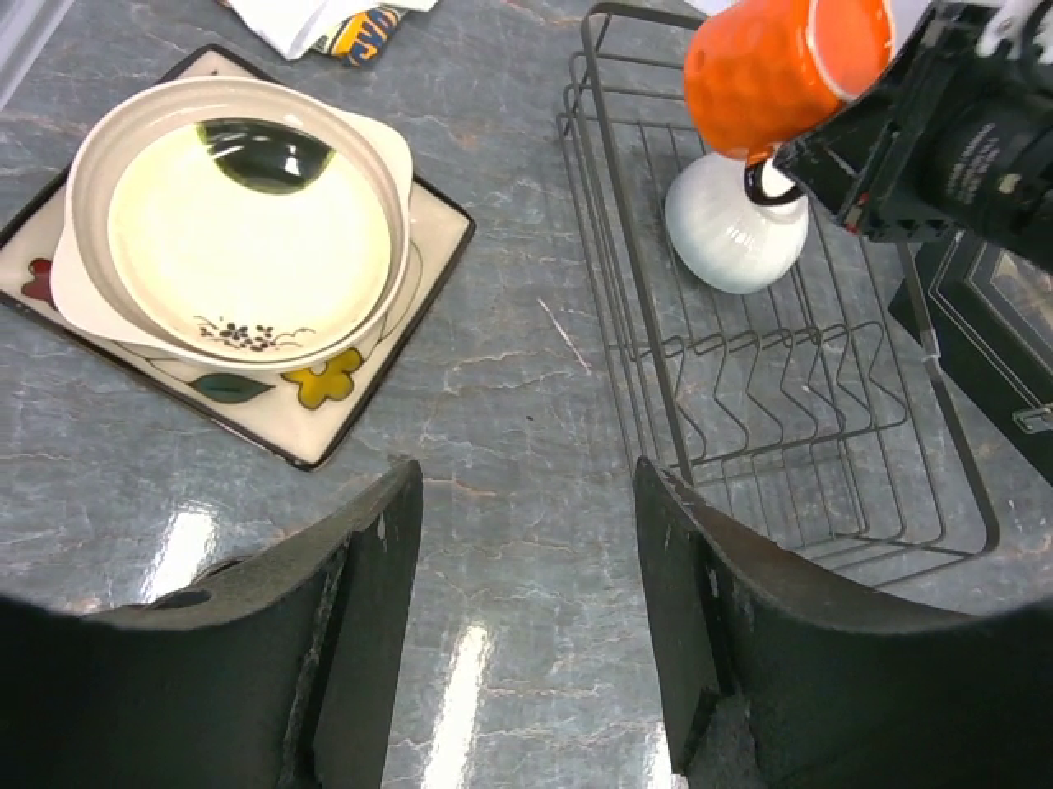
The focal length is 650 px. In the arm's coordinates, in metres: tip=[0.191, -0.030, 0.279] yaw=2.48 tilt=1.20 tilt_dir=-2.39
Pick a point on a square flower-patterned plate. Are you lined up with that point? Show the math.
Square flower-patterned plate: pixel (298, 415)
Where the gripper would land if lowered straight down: (367, 547)
Error right in the picture: about -0.048 m
Error up in the picture: about 0.076 m
Picture right, in the arm's axes = (cos(yaw), sin(yaw)) = (cos(2.48), sin(2.48)) = (-0.789, 0.614)
Picture up, in the arm's axes = (-sin(yaw), cos(yaw)) = (-0.614, -0.789)
Move = error right * picture right + error up * picture up = -0.048 * (-0.789, 0.614) + 0.076 * (-0.614, -0.789) = (-0.009, -0.089) m
New position = tip + move = (0.191, -0.030) + (-0.009, -0.089) = (0.182, -0.119) m
Distance to move = sqrt((-0.009)^2 + (-0.089)^2) = 0.089 m
Lined up (within 0.02 m)? 0.089 >= 0.02, so no
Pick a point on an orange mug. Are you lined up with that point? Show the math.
Orange mug: pixel (774, 66)
Where the gripper would land if lowered straight down: (367, 547)
Error right in the picture: about 0.163 m
Error up in the picture: about 0.237 m
Picture right, in the arm's axes = (cos(yaw), sin(yaw)) = (cos(2.48), sin(2.48)) = (-0.789, 0.614)
Picture up, in the arm's axes = (-sin(yaw), cos(yaw)) = (-0.614, -0.789)
Move = error right * picture right + error up * picture up = 0.163 * (-0.789, 0.614) + 0.237 * (-0.614, -0.789) = (-0.274, -0.087) m
New position = tip + move = (0.191, -0.030) + (-0.274, -0.087) = (-0.083, -0.117) m
Distance to move = sqrt((-0.274)^2 + (-0.087)^2) = 0.287 m
Lined up (within 0.02 m)? 0.287 >= 0.02, so no
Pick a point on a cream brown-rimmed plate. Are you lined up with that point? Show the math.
Cream brown-rimmed plate: pixel (275, 280)
Where the gripper would land if lowered straight down: (367, 547)
Error right in the picture: about -0.069 m
Error up in the picture: about 0.153 m
Picture right, in the arm's axes = (cos(yaw), sin(yaw)) = (cos(2.48), sin(2.48)) = (-0.789, 0.614)
Picture up, in the arm's axes = (-sin(yaw), cos(yaw)) = (-0.614, -0.789)
Move = error right * picture right + error up * picture up = -0.069 * (-0.789, 0.614) + 0.153 * (-0.614, -0.789) = (-0.040, -0.163) m
New position = tip + move = (0.191, -0.030) + (-0.040, -0.163) = (0.151, -0.193) m
Distance to move = sqrt((-0.040)^2 + (-0.163)^2) = 0.168 m
Lined up (within 0.02 m)? 0.168 >= 0.02, so no
